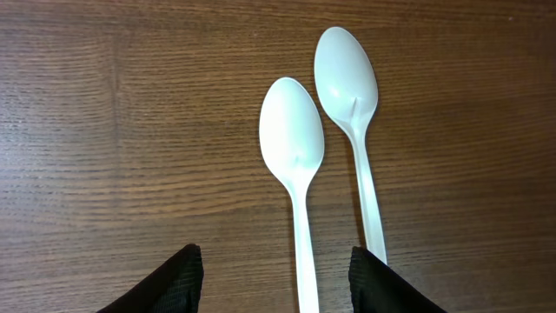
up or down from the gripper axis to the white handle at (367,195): down
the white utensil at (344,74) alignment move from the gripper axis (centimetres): 4 right, 5 up
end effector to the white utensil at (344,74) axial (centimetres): 10
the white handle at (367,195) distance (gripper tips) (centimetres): 10
